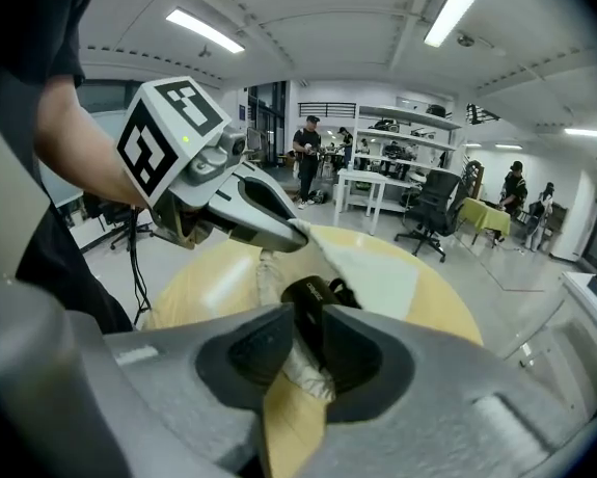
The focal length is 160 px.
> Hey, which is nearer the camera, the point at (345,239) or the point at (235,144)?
point at (235,144)
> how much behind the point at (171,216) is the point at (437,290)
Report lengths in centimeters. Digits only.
15.7
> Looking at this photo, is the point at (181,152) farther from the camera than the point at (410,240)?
no
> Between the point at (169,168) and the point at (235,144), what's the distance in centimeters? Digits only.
6.9
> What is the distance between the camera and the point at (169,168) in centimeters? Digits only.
9.1
